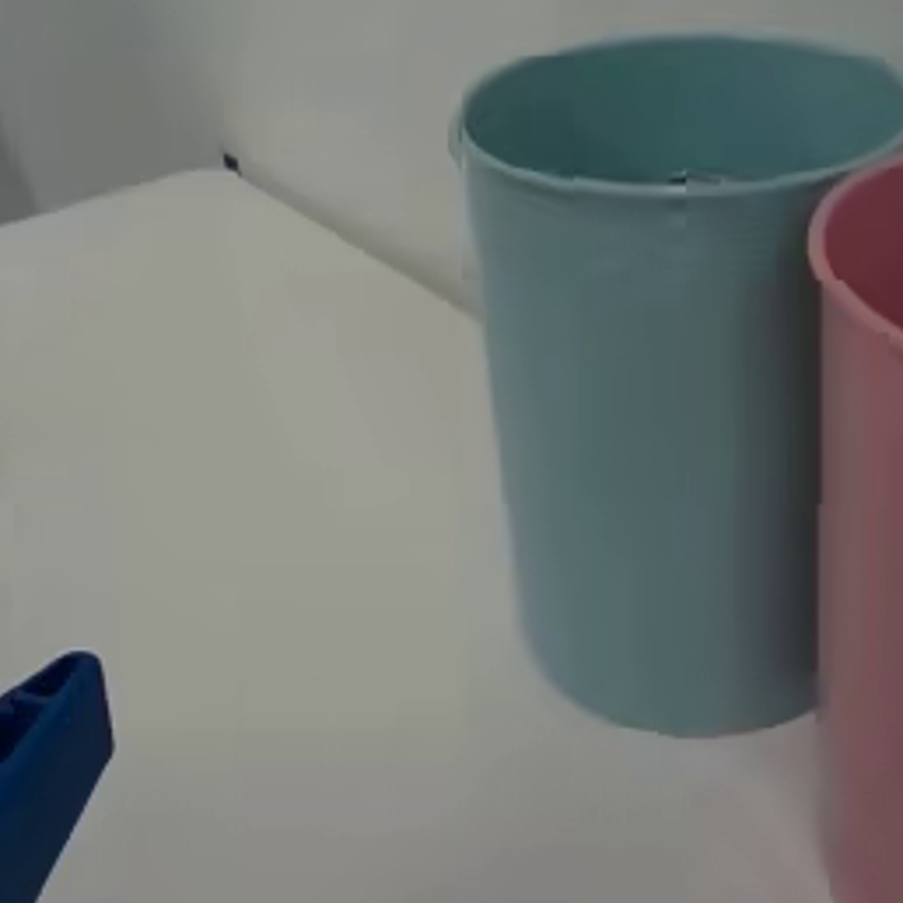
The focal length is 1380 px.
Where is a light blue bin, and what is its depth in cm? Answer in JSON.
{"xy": [684, 386], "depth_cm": 44.0}
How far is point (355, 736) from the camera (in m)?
0.518
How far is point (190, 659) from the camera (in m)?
0.560
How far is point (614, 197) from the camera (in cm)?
41.2
